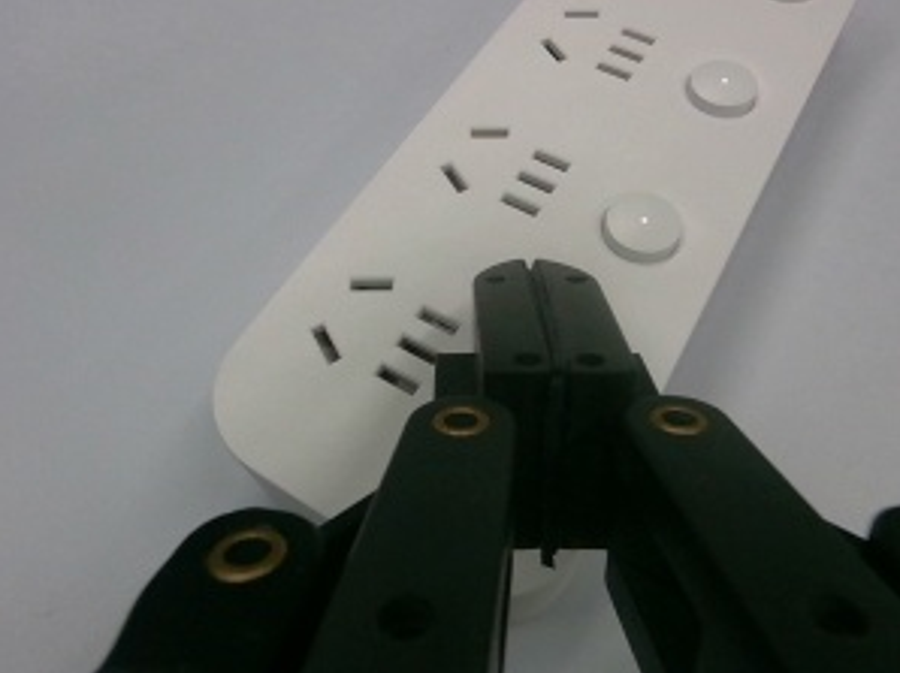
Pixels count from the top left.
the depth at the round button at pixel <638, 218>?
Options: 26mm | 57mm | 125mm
125mm
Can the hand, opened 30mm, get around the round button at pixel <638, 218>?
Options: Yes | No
Yes
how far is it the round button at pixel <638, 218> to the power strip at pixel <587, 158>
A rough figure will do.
19mm
